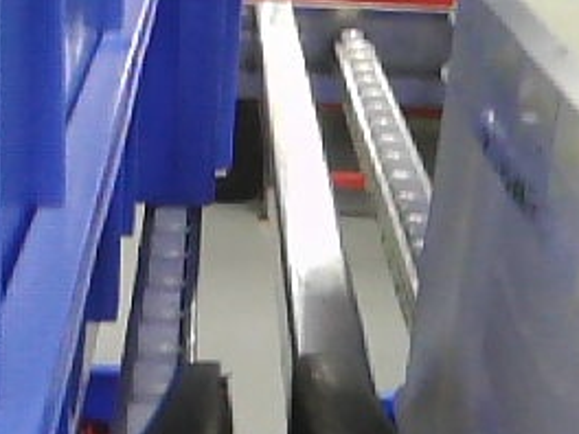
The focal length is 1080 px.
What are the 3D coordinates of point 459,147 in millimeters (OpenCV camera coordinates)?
(64, -26, 412)

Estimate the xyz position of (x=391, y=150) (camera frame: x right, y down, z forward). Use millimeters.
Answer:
(80, -53, 856)

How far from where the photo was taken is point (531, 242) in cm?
32.1

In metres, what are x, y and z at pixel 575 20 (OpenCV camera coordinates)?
(0.118, -0.082, 0.451)

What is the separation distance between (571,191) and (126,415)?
31.1 centimetres

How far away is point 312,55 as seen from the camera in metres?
1.135

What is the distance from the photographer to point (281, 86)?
915mm

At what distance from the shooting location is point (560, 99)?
291 millimetres

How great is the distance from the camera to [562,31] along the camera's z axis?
17.57 inches

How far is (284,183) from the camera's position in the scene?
708 mm

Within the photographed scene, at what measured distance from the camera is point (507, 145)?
1.135ft

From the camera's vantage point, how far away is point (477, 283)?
0.388 m

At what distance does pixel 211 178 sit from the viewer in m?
0.746
